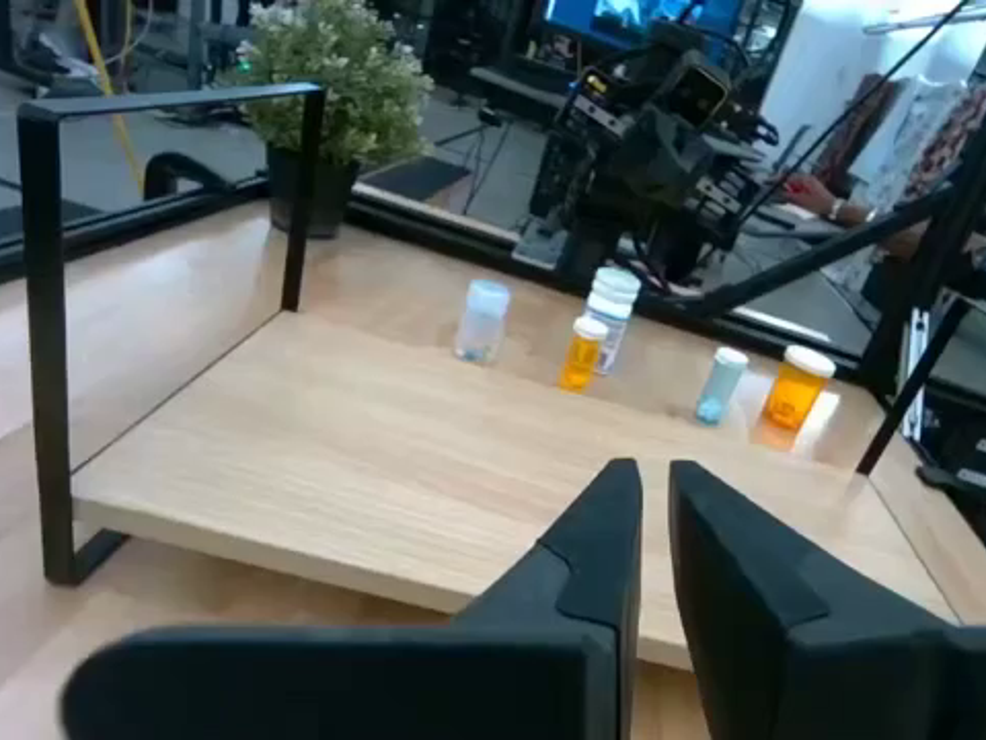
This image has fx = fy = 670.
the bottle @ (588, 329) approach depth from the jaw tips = 39.0 centimeters
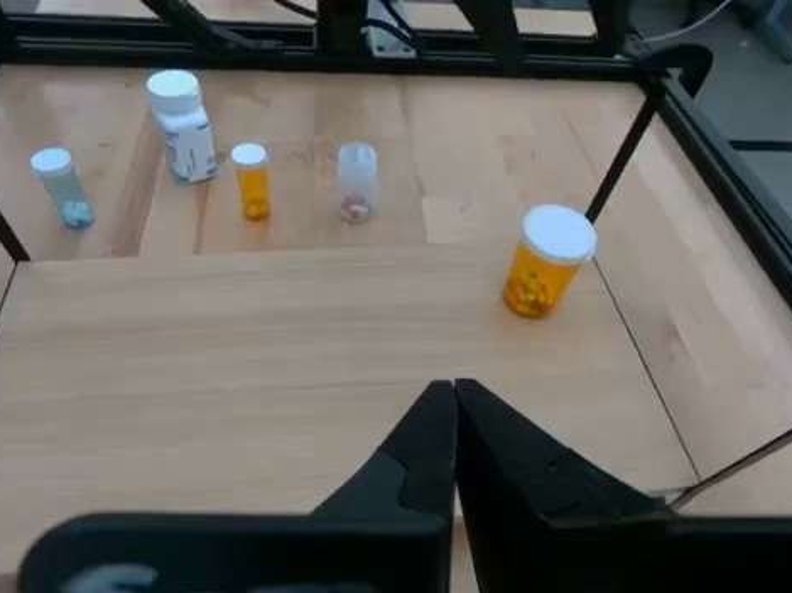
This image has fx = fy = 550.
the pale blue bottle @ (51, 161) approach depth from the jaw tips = 31.6 centimeters
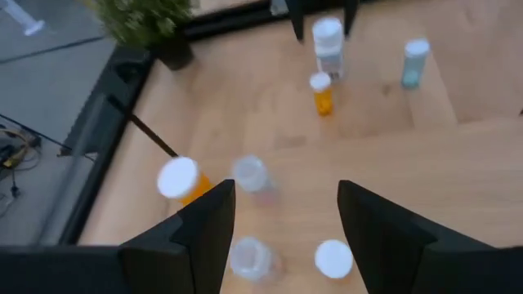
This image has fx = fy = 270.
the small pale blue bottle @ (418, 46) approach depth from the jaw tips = 24.5 centimeters
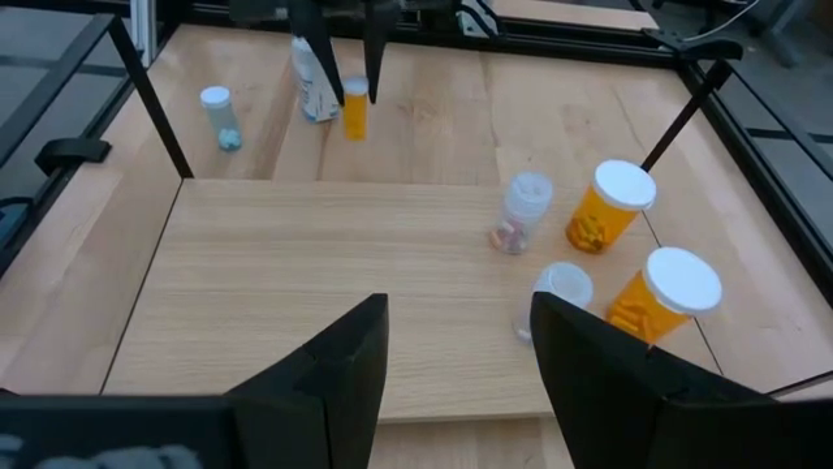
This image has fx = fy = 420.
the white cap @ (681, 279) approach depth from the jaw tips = 13.5 centimeters
